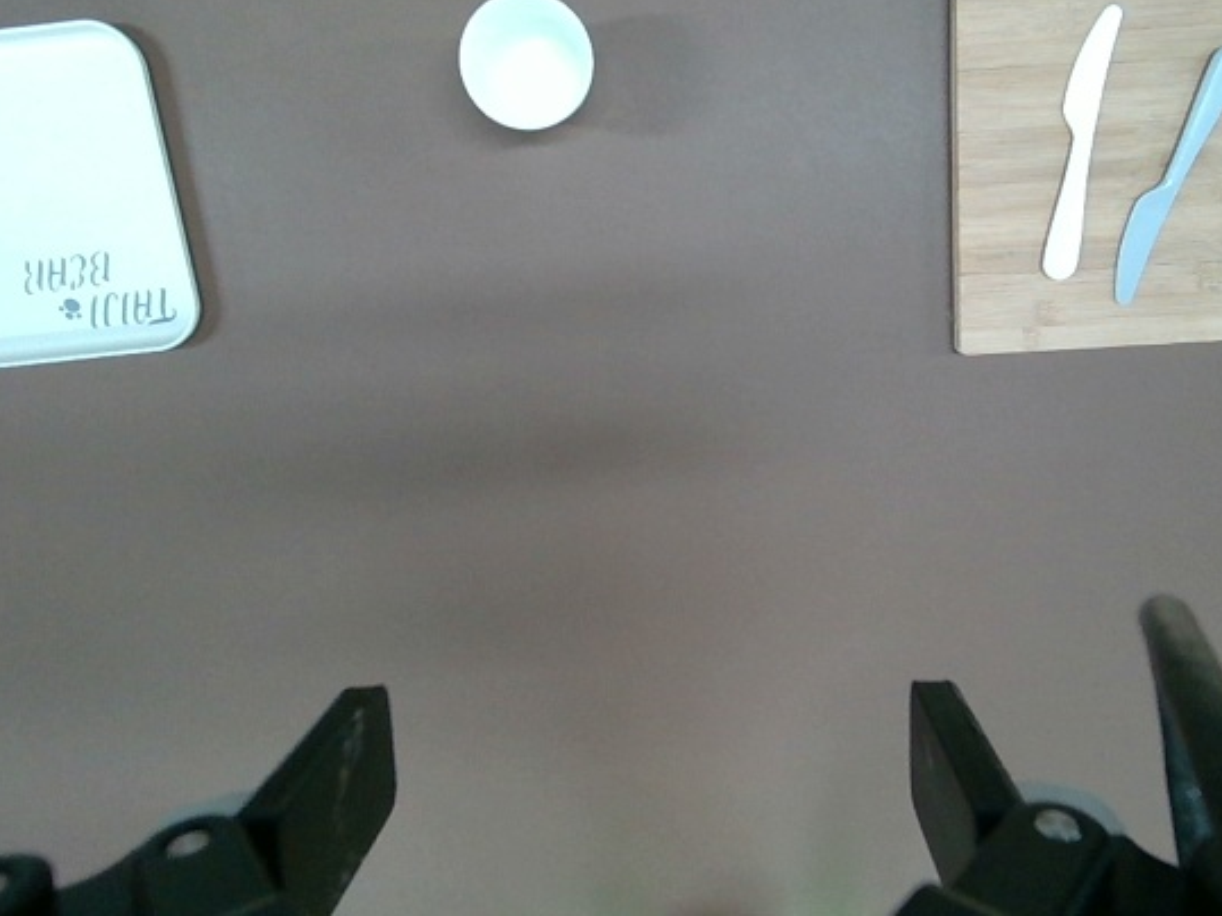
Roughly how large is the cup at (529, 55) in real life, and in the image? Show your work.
True span ≈ 7.9 cm
Opposite edges: (478, 107), (573, 12)
Span in the image = √((573 − 478)² + (107 − 12)²) = 134 px
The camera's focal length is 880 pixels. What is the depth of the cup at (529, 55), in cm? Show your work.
Depth = focal length × true span ÷ span in the image = 880 × 7.9 ÷ 134 = 51.9 cm
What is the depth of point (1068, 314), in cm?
59.1
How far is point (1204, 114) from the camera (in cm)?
56.0
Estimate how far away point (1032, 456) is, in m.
0.624
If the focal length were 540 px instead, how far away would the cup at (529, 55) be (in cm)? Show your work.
Depth = focal length × true span ÷ span in the image = 540 × 7.9 ÷ 134 = 31.8 cm
